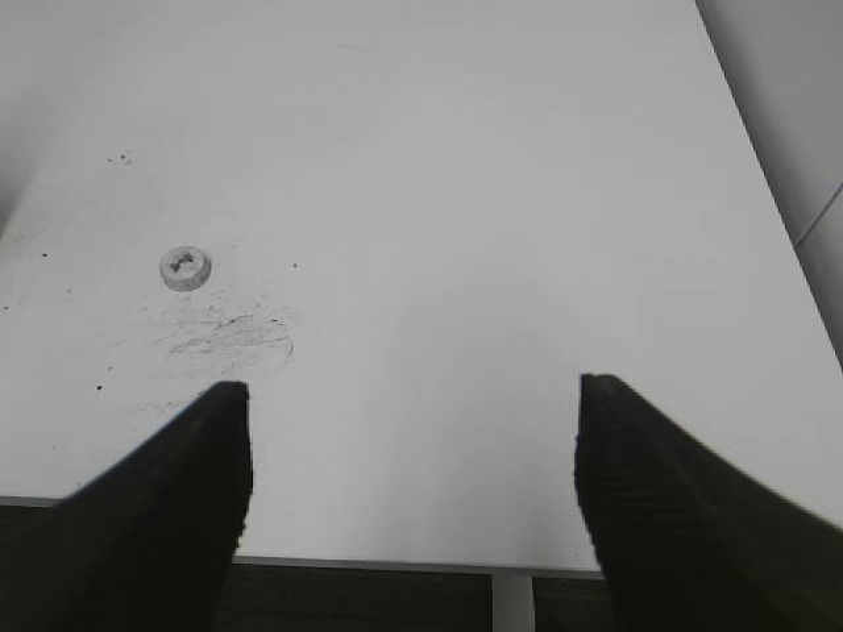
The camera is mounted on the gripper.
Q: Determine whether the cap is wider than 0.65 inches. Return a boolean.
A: true
